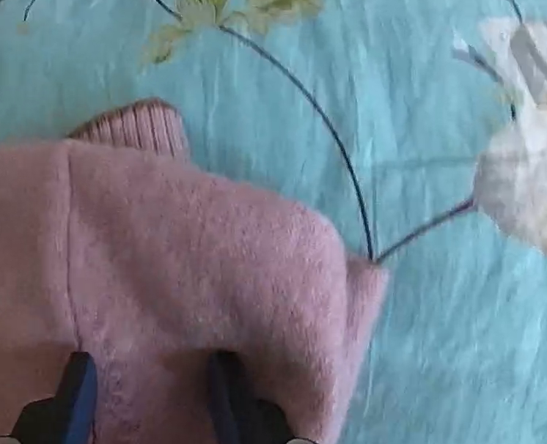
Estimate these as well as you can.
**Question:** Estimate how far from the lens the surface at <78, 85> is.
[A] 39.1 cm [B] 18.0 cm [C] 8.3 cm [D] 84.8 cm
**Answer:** B

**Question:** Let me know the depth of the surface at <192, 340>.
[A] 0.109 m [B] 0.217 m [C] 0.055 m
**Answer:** A

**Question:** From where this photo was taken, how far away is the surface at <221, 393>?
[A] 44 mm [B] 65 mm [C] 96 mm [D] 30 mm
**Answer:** C

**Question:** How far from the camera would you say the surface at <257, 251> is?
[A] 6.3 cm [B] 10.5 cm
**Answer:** B

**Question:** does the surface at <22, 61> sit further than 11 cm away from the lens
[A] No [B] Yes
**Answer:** B

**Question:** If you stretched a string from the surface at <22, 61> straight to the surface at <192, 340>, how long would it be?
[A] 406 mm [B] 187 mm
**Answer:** B

